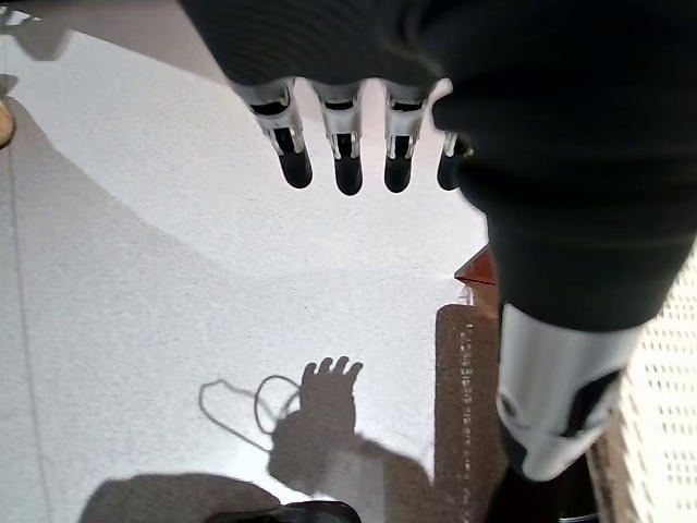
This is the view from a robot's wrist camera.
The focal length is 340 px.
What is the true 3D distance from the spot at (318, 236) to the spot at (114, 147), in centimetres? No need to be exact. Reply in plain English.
Between the spot at (318, 236) and the spot at (114, 147), the distance is 43cm.
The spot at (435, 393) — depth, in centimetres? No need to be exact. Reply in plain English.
From the lens, the spot at (435, 393) is about 52cm away.
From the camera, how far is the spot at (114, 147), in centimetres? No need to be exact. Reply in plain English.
The estimated depth of the spot at (114, 147) from the camera is 66cm.
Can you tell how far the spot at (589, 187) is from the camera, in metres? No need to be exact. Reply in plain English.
The camera is separated from the spot at (589, 187) by 0.05m.
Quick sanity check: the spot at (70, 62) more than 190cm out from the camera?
no
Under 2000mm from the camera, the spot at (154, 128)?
yes
